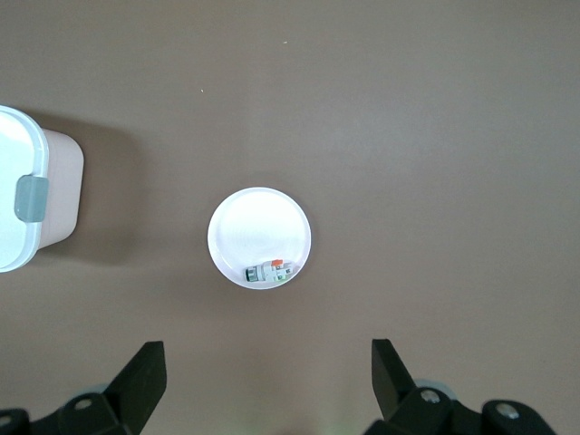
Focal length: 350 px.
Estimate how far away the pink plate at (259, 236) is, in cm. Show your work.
Actual size ≈ 18.6 cm
Opposite edges: (207, 238), (311, 238)
Apparent size = 311 − 207 = 104 px
Depth = focal length × actual size ÷ apparent size = 350 × 18.6 ÷ 104 = 62.6 cm
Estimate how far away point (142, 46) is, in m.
0.610
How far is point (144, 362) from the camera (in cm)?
13.0
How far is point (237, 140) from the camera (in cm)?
62.5
